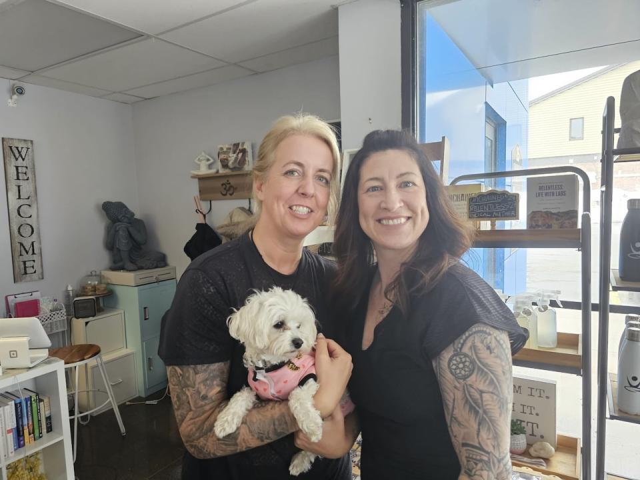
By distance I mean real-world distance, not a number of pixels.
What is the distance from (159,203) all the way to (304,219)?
3.59 metres

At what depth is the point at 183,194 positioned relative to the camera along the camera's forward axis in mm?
4125

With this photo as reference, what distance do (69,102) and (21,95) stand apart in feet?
1.36

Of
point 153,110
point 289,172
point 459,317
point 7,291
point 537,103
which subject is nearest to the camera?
point 459,317

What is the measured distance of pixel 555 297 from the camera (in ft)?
5.84

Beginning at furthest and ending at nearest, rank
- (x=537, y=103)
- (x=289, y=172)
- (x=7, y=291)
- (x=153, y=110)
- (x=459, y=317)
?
(x=153, y=110)
(x=7, y=291)
(x=537, y=103)
(x=289, y=172)
(x=459, y=317)

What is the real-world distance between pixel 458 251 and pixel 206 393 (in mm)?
685

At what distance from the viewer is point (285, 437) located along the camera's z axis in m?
1.04

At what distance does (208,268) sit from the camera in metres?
1.02

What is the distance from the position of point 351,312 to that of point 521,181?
1.29m

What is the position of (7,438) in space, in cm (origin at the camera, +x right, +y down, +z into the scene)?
(-168, 107, 234)

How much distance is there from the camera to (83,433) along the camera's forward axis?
343 cm

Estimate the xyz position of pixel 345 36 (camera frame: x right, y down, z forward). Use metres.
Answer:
(0.14, -1.11, 2.38)

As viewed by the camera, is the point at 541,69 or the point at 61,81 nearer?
the point at 541,69

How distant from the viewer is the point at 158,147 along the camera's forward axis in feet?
14.0

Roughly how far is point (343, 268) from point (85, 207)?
3620 millimetres

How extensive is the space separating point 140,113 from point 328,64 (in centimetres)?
218

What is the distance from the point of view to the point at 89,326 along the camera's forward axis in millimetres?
3729

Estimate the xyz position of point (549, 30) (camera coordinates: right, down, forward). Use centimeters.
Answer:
(108, -99, 206)

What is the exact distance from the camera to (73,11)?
225 cm

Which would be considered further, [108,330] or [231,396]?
[108,330]

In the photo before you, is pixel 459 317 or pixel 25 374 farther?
pixel 25 374

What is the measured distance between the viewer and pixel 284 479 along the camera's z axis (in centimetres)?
105
